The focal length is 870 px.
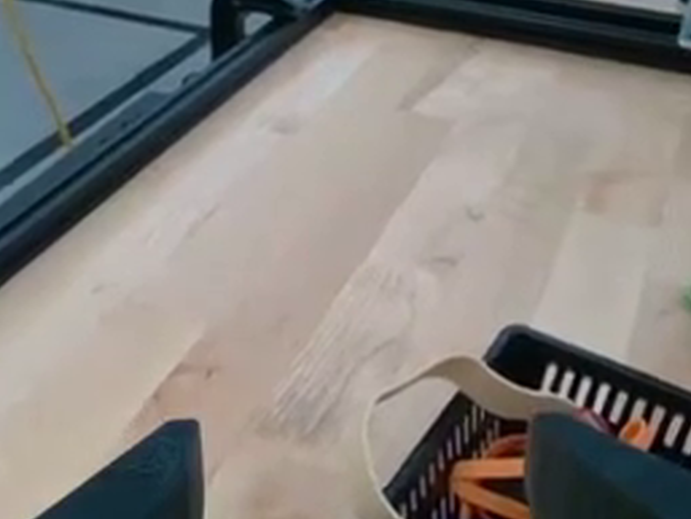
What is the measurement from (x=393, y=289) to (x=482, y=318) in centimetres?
4.6

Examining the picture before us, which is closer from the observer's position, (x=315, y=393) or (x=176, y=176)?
(x=315, y=393)

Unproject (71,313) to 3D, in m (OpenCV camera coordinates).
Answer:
(-0.132, 0.026, 0.409)

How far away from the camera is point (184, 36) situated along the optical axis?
2.82 metres

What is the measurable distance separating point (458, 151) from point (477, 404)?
0.904ft

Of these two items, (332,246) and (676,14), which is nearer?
(332,246)

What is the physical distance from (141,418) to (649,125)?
0.40 meters

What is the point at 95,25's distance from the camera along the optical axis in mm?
2886

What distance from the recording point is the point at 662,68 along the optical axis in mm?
667

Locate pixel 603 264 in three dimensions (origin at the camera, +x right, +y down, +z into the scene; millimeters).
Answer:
(133, 3, 463)

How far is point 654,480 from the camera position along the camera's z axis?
0.09m

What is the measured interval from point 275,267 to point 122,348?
9.4 cm

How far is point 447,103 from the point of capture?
0.61 m

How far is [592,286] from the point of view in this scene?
0.45 m

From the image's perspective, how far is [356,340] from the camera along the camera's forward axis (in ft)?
1.32

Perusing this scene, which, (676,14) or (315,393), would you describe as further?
(676,14)

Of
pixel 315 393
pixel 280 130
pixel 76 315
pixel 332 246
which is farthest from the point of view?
pixel 280 130

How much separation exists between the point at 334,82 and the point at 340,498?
37.4 cm

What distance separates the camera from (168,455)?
9.1cm

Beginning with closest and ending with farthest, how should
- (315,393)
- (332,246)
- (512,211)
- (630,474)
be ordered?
(630,474), (315,393), (332,246), (512,211)

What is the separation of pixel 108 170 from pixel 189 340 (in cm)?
14.7

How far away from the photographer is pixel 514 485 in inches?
12.11

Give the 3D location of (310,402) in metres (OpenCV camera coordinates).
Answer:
(-0.015, 0.061, 0.369)
